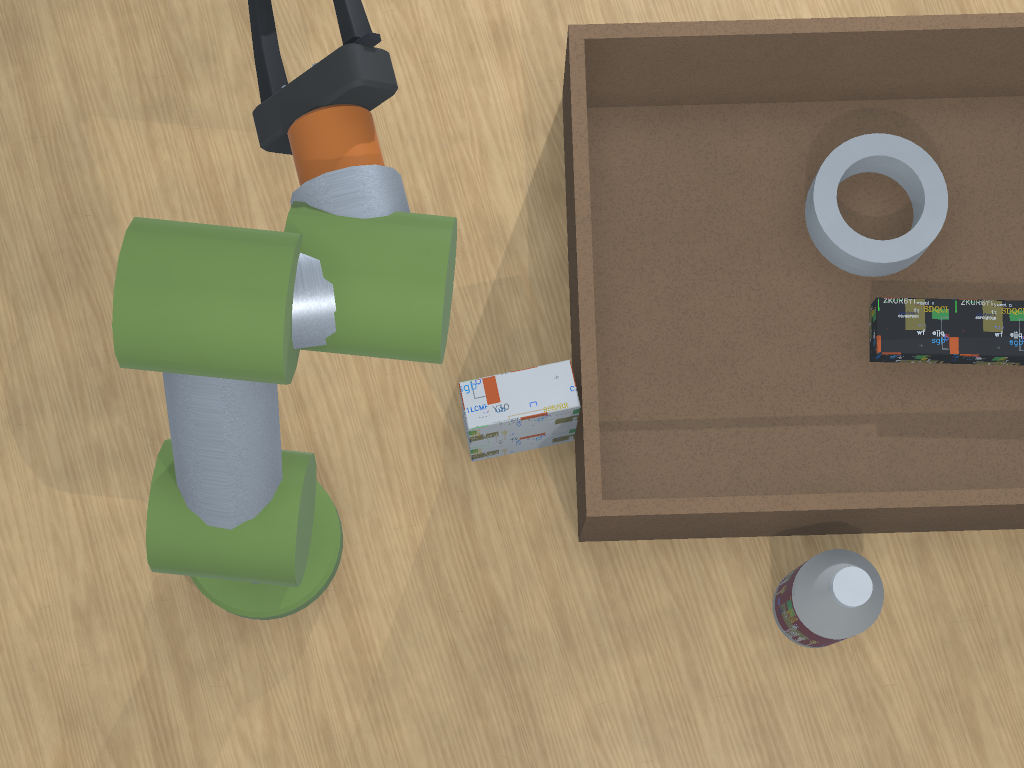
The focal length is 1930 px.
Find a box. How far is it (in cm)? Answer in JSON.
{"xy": [520, 410], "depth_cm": 150.1}
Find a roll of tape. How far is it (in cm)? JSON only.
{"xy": [891, 164], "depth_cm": 167.7}
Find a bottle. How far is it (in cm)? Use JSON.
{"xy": [828, 599], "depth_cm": 147.4}
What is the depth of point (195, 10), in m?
1.739
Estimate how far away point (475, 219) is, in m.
1.701
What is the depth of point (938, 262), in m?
1.692
